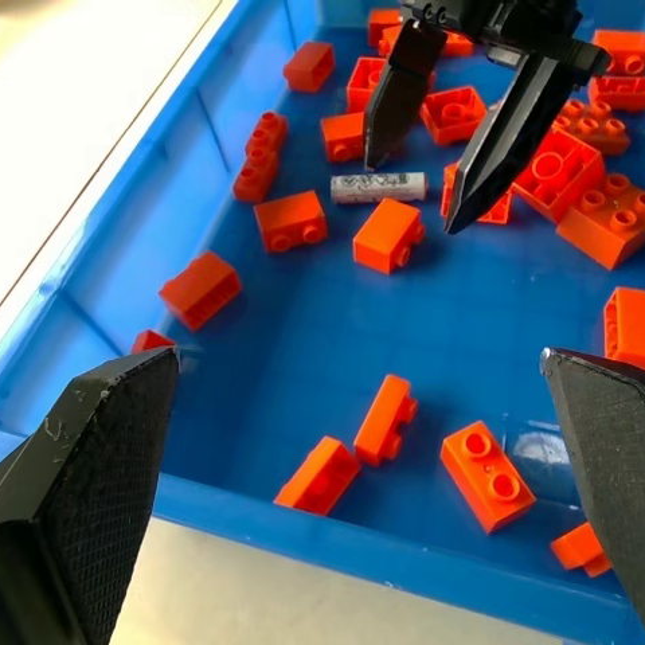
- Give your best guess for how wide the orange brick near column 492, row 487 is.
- 1.9cm
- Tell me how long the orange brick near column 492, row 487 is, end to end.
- Around 3.1cm, longest side.
